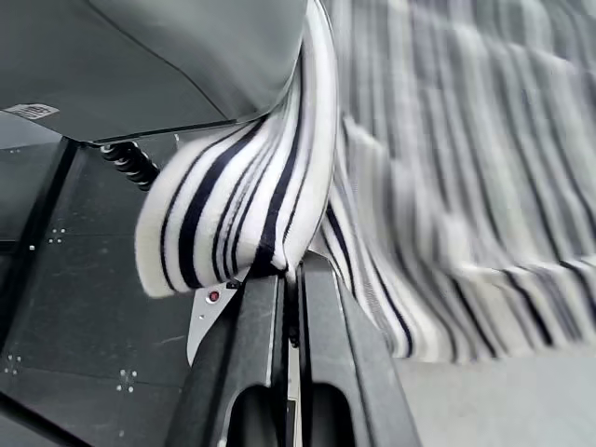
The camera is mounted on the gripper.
Pick the farther one: the point at column 164, row 210 or the point at column 138, row 391.
Answer:
The point at column 138, row 391
what depth is the point at column 309, row 95 at
Answer:
About 0.110 m
Can you tell how far the point at column 315, row 74 is from the camera?
Answer:
About 0.113 m
What distance is the point at column 12, row 368 from the camera at?
Answer:
About 0.827 m
camera to the point at column 165, row 240 distance pls
Answer:
About 0.079 m
Estimate depth: the point at column 63, row 229.
Answer:
About 0.962 m
